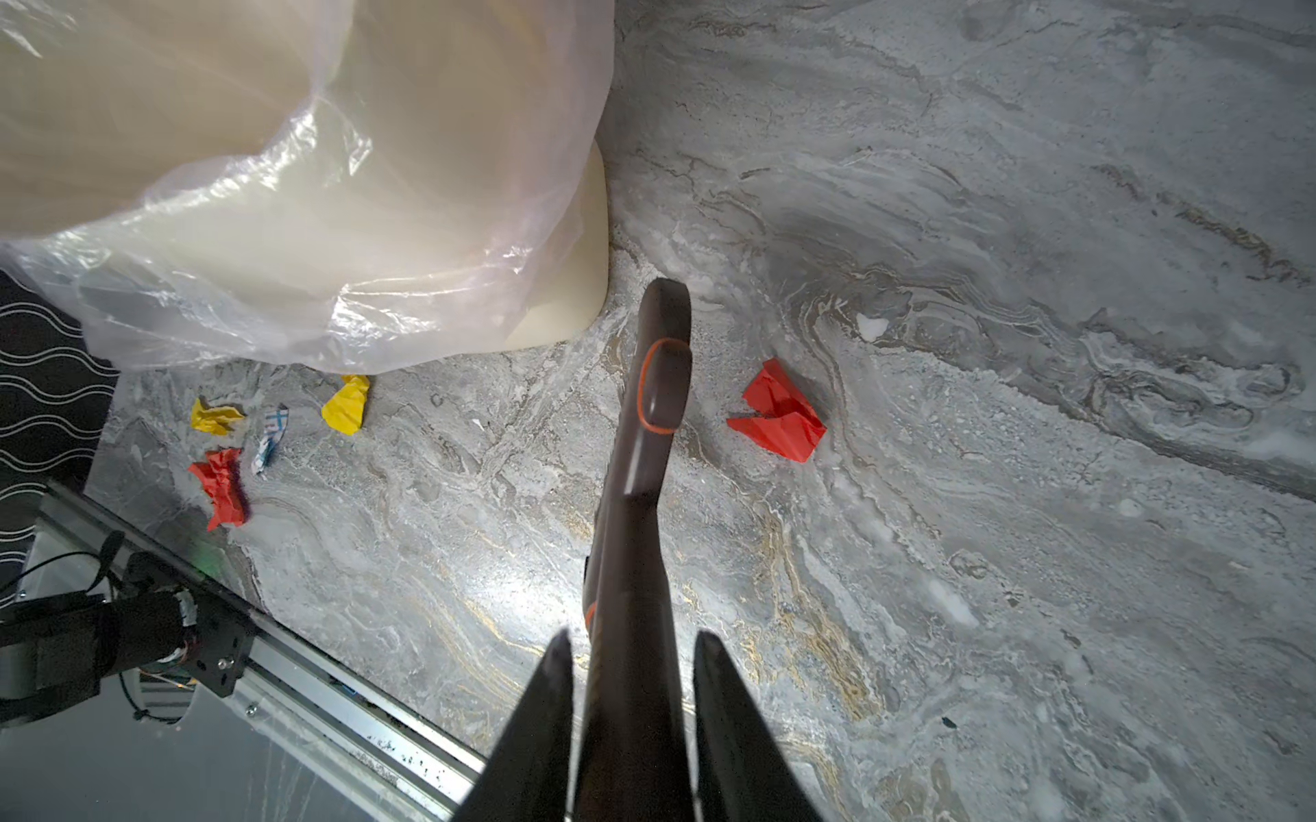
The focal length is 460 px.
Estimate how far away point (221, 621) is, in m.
0.468
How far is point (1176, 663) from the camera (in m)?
0.264
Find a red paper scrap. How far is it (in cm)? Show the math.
Location: (788, 429)
Edge pixels: (746, 389), (822, 436)
Span in the image = sqrt((822 - 746)**2 + (436 - 389)**2) = 89 px
Real span ~ 6.2 cm
Distance from the camera = focal length * real span / span in the image = 460 * 6.2 / 89 = 32.0 cm
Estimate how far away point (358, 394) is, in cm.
44.2
